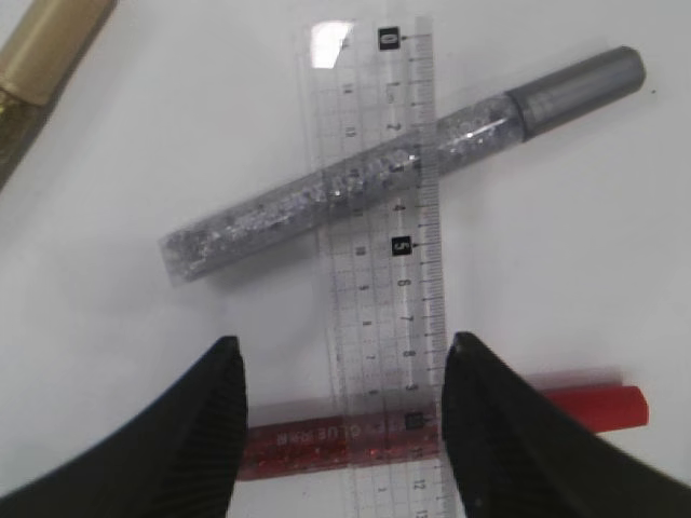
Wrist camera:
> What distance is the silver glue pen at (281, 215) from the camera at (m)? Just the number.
0.133
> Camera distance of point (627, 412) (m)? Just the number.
0.152
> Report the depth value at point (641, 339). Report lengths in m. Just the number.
0.160
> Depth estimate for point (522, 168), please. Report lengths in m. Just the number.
0.147
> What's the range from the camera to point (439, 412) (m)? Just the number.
0.146
